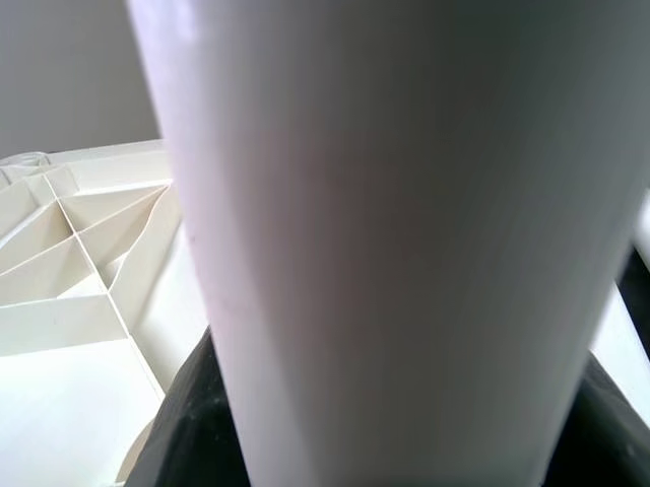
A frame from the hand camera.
**Find the distance between the spot at pixel (445, 59) and the camera. Report lengths in centimetres.**
~4.0 centimetres

**What distance separates the spot at pixel (328, 184) from the camera? Report lengths in centimetres.**
~4.5 centimetres

**The spot at pixel (556, 344) closer than 2.5 centimetres to the lens? Answer yes or no.**
no

**which is nearer, the spot at pixel (226, 312) or the spot at pixel (157, 332)**
the spot at pixel (226, 312)

**How far is the spot at pixel (144, 312) from where the picture was taken? Report lengths in centimetres.**
~21.4 centimetres

**What's the distance to the spot at pixel (535, 215) from the camera position? Report lengths in centimetres.**
~4.7 centimetres

**Could you tell me how far apart the spot at pixel (535, 215) and the spot at pixel (226, 312) really are? Report lengths in centimetres.**
~4.1 centimetres

